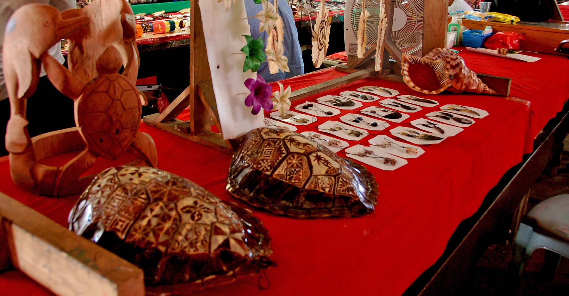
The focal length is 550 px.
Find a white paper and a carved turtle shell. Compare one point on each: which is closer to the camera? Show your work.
White paper: pixel (506, 56), depth ≈ 245.1 cm
Carved turtle shell: pixel (169, 228), depth ≈ 95.2 cm
Compare the depths: 95.2 < 245.1
Closer to the camera: carved turtle shell
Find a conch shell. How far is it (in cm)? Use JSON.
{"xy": [441, 73], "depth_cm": 187.5}
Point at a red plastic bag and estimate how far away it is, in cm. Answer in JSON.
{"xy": [504, 41], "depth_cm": 256.7}
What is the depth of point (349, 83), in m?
2.056
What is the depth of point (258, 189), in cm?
115.4
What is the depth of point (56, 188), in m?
1.174
